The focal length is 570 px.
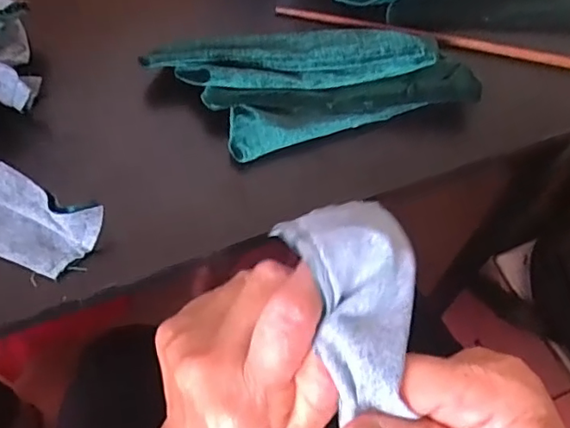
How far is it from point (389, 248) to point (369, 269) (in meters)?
0.01

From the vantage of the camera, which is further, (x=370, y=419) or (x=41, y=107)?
(x=41, y=107)

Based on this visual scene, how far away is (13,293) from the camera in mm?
303

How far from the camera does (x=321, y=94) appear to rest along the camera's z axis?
372 millimetres

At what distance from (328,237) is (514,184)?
1.552 ft

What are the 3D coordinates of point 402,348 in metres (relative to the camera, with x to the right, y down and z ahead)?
(0.044, 0.050, 0.213)

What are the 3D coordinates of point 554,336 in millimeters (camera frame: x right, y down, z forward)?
(289, 131, 607)

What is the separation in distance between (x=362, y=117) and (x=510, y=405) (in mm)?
217

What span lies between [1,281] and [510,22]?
40.1cm

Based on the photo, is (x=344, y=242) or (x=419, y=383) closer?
(x=419, y=383)

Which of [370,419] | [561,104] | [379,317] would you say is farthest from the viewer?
[561,104]

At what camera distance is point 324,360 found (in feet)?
0.74

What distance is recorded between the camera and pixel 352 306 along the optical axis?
233 millimetres

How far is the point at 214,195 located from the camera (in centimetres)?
35.3

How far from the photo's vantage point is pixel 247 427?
0.21 metres

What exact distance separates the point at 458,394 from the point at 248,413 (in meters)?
0.08

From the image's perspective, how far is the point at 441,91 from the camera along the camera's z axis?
376 millimetres

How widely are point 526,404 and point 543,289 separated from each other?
18.43 inches

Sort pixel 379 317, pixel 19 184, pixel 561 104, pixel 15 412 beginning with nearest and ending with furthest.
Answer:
pixel 379 317 → pixel 19 184 → pixel 561 104 → pixel 15 412

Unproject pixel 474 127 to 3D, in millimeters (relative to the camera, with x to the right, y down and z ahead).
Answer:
(134, -61, 402)

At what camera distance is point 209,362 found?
225 millimetres

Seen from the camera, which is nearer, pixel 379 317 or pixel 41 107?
pixel 379 317

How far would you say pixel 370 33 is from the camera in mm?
385
